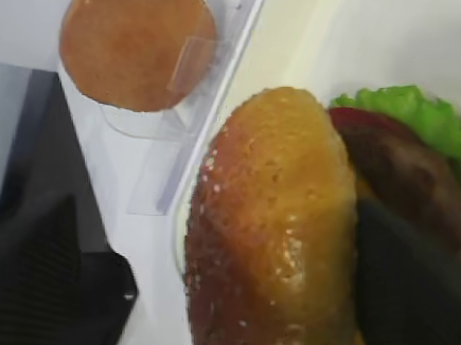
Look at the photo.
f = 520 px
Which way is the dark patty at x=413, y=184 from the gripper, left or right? Right.
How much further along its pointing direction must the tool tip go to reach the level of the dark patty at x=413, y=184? 1.1 inches.
